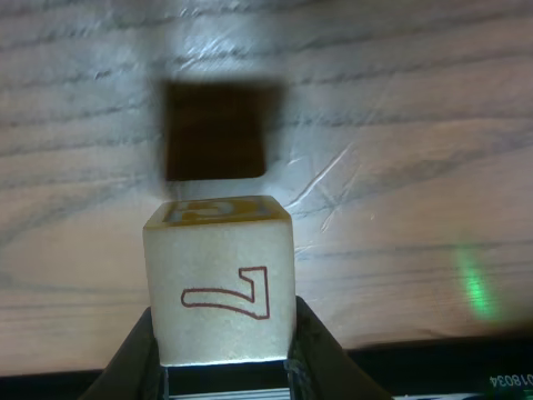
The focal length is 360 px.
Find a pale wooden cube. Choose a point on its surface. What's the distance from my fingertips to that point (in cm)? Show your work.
Where the fingertips would meet: pixel (213, 331), depth: about 9.5 cm
Pale wooden cube: pixel (219, 240), depth: about 7.6 cm
Ahead = object depth - fingertip depth = 7.6 - 9.5 = -1.9 cm
Right of the fingertips: about 0.1 cm
Down from the fingertips: about -2.6 cm
Straight-line distance = sqrt(ahead^2 + right^2 + down^2) = sqrt((-1.9)^2 + 0.1^2 + (-2.6)^2) = 3.2 cm
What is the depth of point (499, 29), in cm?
6.6
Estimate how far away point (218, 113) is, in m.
0.080
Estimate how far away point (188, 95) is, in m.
0.075
